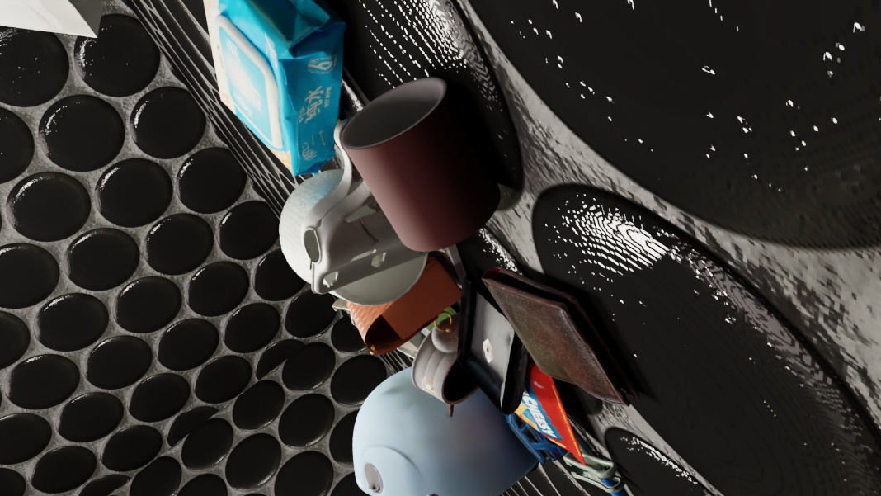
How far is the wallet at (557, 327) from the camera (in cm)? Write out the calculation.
Edges: (484, 273), (629, 403)
Real size: about 14.4 cm
Apparent size = sqrt((629 - 484)^2 + (403 - 273)^2) = 195 px
Focal length: about 760 px
Depth = focal length * real size / apparent size = 760 * 14.4 / 195 = 56.1 cm
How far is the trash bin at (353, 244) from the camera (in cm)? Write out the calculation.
Edges: (293, 191), (398, 298)
Real size: about 14.9 cm
Apparent size = sqrt((398 - 293)^2 + (298 - 191)^2) = 150 px
Depth = focal length * real size / apparent size = 760 * 14.9 / 150 = 75.5 cm
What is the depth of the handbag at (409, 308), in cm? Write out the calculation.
Edges: (359, 334), (455, 279)
Real size: about 11.9 cm
Apparent size = sqrt((455 - 359)^2 + (334 - 279)^2) = 111 px
Depth = focal length * real size / apparent size = 760 * 11.9 / 111 = 81.5 cm
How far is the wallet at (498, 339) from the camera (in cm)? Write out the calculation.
Edges: (467, 283), (512, 412)
Real size: about 12.9 cm
Apparent size = sqrt((512 - 467)^2 + (412 - 283)^2) = 137 px
Depth = focal length * real size / apparent size = 760 * 12.9 / 137 = 71.6 cm
